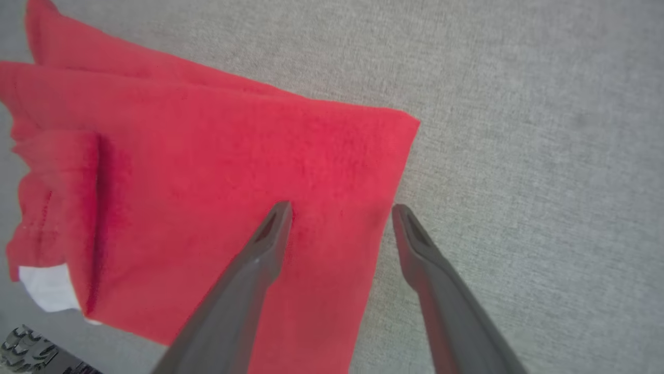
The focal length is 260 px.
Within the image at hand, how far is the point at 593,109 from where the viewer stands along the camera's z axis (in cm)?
12.2

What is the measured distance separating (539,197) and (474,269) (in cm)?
4.6

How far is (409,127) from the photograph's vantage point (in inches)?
5.05

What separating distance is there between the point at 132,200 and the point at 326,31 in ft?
0.453

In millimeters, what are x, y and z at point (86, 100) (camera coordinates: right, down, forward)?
(-134, -46, 134)

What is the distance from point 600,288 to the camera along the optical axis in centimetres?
11.5

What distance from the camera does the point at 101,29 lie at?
16.6 centimetres

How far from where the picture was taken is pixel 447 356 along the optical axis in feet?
0.197

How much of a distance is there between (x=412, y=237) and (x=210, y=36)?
164 mm

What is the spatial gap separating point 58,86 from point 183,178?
99 millimetres

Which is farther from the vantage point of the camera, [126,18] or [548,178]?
[126,18]

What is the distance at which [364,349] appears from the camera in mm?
129

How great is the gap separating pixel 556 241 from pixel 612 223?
0.028m

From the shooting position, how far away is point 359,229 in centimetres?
12.2

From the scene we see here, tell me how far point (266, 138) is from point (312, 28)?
7.3cm

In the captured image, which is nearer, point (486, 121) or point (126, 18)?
point (486, 121)

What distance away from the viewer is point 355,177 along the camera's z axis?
0.401 ft

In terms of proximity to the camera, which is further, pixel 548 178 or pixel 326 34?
pixel 326 34

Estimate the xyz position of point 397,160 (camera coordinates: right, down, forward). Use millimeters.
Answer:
(31, -12, 124)

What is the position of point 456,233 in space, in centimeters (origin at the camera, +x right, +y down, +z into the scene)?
(6.1, 2.4, 12.5)

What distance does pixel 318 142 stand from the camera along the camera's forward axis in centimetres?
12.5
